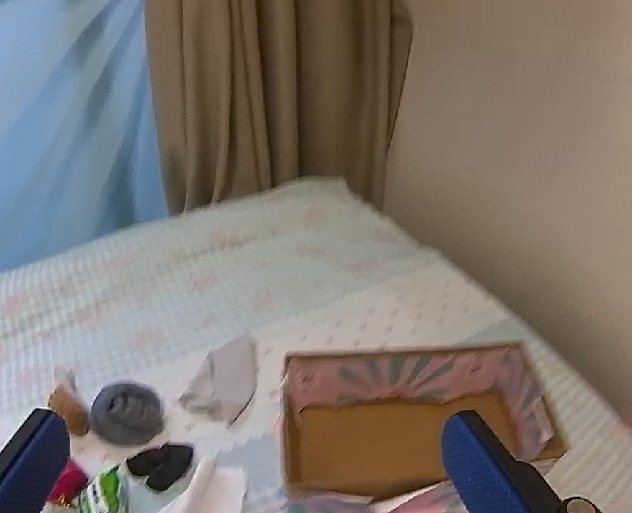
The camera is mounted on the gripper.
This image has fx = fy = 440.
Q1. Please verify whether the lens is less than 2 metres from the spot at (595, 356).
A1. yep

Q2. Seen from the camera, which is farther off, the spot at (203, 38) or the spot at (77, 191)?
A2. the spot at (77, 191)

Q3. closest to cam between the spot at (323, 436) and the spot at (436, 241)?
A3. the spot at (323, 436)

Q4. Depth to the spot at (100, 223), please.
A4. 1.023 metres

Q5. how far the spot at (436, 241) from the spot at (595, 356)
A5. 0.485 metres

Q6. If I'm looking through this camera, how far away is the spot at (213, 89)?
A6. 0.848 metres

